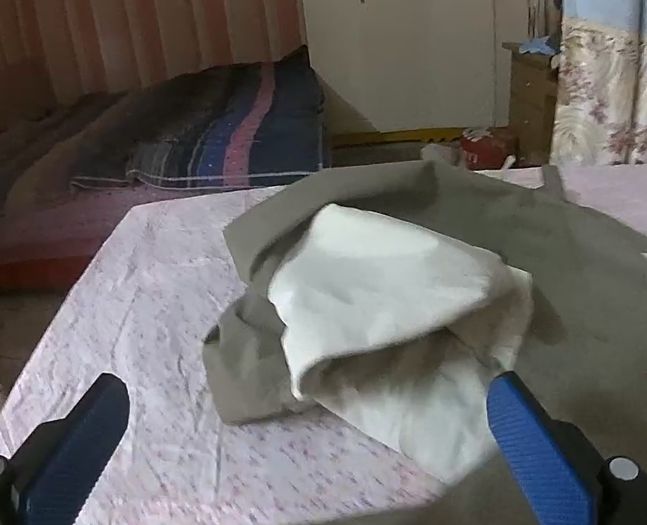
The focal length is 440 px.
The table @ [164, 341] is at a depth of 0.39 m.
The depth of pixel [123, 171] is 1.40 m.
Given pixel [321, 321] and pixel [333, 15], the farther one from the lens is pixel [333, 15].
The distance from pixel [270, 137] to the table @ [164, 341] is 1.17 m.
When pixel [345, 62] and pixel [157, 327] are compared by camera distance, the farther is pixel [345, 62].
For pixel [228, 25] versus pixel [270, 137], the deeper object is pixel [228, 25].
